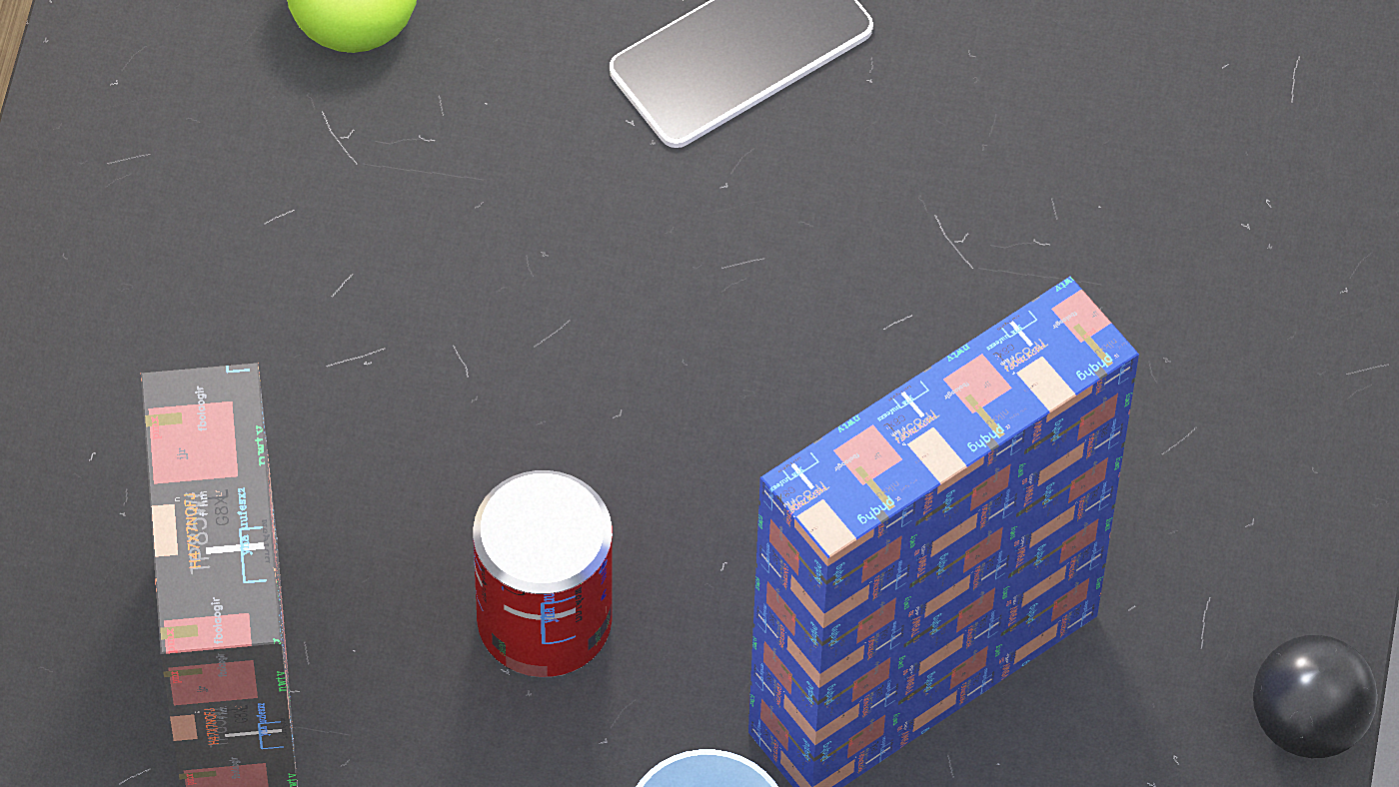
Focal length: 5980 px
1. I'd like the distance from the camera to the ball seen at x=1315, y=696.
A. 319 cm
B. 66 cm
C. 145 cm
A. 319 cm
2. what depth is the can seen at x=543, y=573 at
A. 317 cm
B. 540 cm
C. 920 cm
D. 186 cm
A. 317 cm
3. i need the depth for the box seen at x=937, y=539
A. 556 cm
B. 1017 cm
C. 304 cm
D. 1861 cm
C. 304 cm
